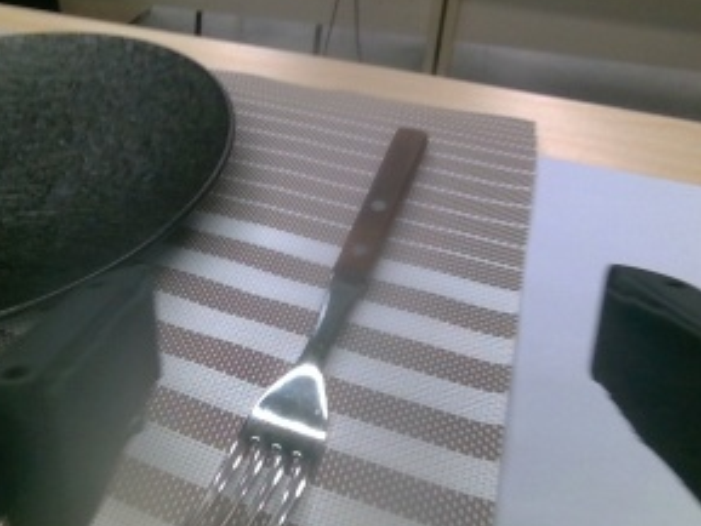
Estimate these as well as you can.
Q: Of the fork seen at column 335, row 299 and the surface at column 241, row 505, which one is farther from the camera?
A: The fork seen at column 335, row 299 is more distant.
